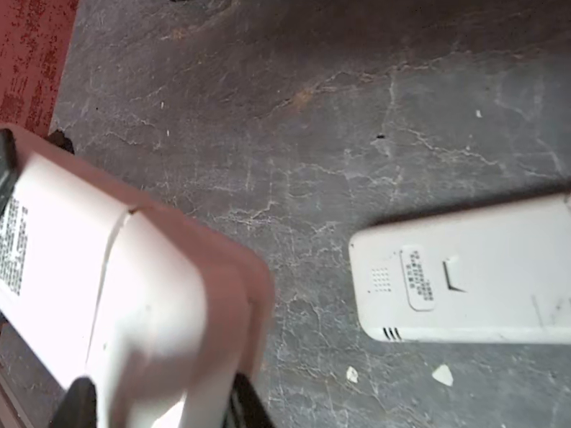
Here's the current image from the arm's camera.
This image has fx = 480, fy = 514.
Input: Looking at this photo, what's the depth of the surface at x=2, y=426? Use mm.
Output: Around 559 millimeters.
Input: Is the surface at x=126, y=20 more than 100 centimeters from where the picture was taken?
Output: nope
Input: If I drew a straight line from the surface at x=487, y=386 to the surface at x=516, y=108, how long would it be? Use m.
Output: It's about 0.12 meters.
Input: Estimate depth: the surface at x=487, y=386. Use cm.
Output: Close to 27 centimeters.
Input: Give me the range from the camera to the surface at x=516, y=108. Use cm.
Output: I'd estimate 27 centimeters.
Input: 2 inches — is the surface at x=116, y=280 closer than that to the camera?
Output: nope
